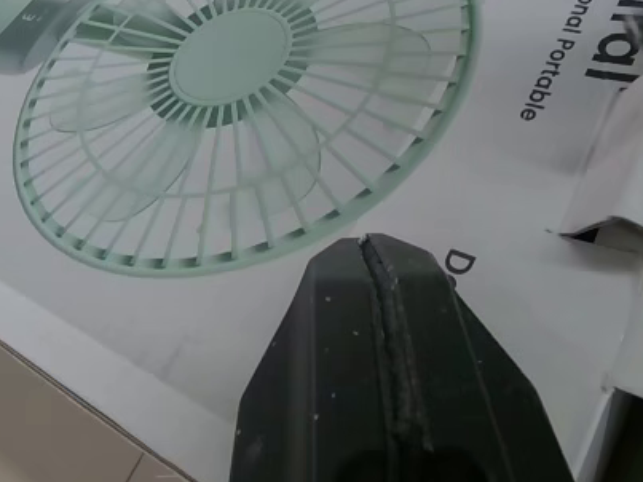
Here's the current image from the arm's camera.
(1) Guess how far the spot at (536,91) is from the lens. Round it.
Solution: 11cm.
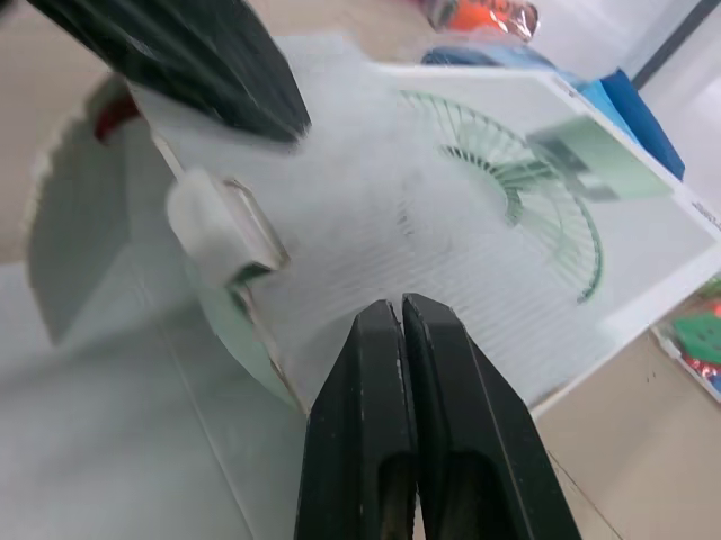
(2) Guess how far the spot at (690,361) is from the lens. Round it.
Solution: 26cm.
